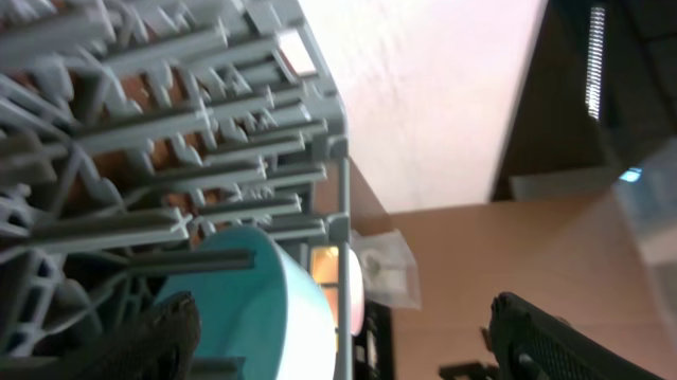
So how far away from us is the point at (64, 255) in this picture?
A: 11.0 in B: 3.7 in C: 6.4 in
C
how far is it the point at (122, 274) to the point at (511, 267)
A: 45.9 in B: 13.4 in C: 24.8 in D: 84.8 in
A
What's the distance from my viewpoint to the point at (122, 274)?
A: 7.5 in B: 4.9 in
A
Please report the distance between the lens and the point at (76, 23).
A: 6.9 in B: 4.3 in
B
